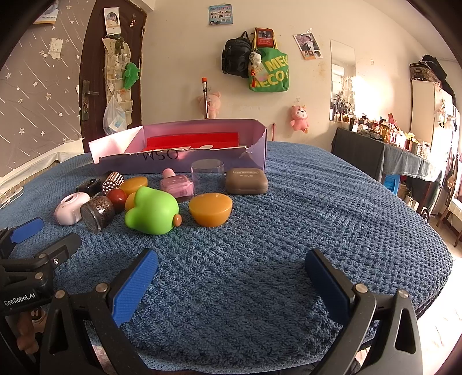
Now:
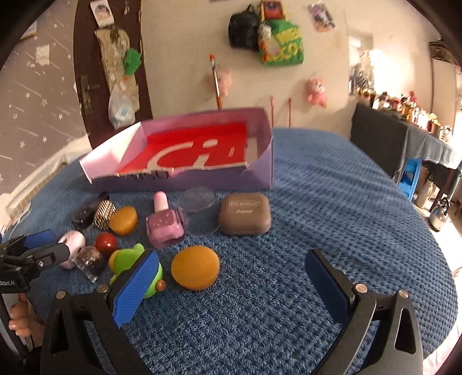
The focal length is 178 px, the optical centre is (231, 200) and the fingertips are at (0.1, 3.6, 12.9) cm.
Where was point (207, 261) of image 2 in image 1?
[221, 199]
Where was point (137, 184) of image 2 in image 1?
[143, 168]
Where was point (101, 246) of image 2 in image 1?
[112, 199]
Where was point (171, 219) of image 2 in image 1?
[185, 179]
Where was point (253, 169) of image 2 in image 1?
[251, 151]
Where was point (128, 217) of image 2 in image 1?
[139, 182]
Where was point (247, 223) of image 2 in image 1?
[249, 183]
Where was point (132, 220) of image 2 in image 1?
[143, 184]
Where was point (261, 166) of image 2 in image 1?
[256, 150]
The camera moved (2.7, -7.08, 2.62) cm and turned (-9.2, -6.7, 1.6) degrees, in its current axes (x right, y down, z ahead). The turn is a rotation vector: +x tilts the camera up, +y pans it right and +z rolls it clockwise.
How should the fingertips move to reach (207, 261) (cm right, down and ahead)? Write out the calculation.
Same point in image 1: (221, 199)
Lens distortion: small
Without the rotation = (221, 199) rotated by (9.2, 6.7, -1.6) degrees = (241, 170)
Disparity in y = 170 − 261 = -91 px
Pixels from centre = 170 − 200 = -30 px
Depth = (focal length × move down − pixels from centre × move ahead) ÷ disparity = (178 × (-7.08) − (-30) × 2.62) ÷ (-91) = (-1260.24 − (-78.6)) ÷ (-91) = -1181.64 ÷ (-91) = 13.0 cm
Right of the camera ≈ -1.9 cm
Down from the camera ≈ 4.7 cm
From the fingertips = (right, down, depth) − fingertips = (-1.9, 4.7, 13.0) − (0.1, 3.6, 12.9) = (-2.0, 1.1, 0.1) cm
Between the fingers? maybe
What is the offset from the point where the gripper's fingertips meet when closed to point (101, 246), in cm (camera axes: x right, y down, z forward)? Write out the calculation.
Same point in image 1: (112, 199)
Lens distortion: too large to triangulate
Depth by eye ≈ 13.8 cm
Right of the camera ≈ -13.0 cm
Down from the camera ≈ 4.6 cm
From the fingertips = (right, down, depth) − fingertips = (-13.0, 4.6, 13.8) − (0.1, 3.6, 12.9) = (-13.1, 1.0, 0.9) cm
Between the fingers? no
